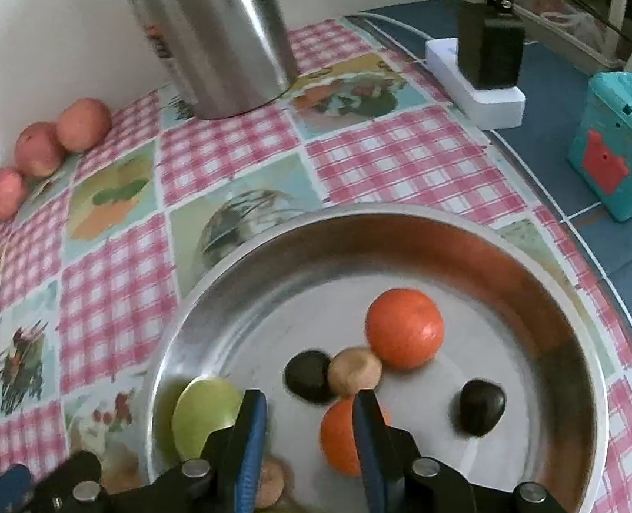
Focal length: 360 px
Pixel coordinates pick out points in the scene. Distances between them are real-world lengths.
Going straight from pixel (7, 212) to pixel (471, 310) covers 53.8 centimeters.
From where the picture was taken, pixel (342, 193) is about 24.7 centimeters away.
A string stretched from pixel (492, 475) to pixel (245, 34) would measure 36.3 centimeters.
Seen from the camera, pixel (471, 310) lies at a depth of 18.4 centimeters.
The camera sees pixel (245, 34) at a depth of 27.0 centimeters.
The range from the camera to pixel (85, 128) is 35.3 centimeters.
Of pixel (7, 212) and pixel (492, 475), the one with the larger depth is pixel (7, 212).
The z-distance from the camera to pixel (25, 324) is 26.1 centimeters.
